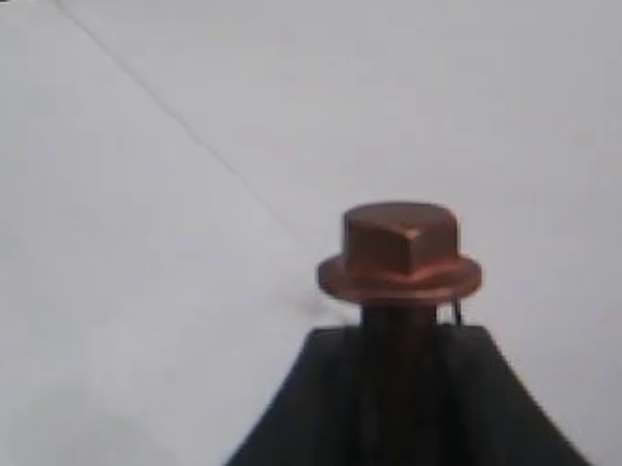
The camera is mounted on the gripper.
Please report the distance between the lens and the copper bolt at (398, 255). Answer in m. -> Roughly 0.105 meters from the viewpoint.
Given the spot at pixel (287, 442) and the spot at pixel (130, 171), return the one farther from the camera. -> The spot at pixel (130, 171) is farther.
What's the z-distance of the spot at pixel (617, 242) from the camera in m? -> I'd estimate 0.567 meters.
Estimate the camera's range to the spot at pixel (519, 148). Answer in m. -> 0.570 meters or so.
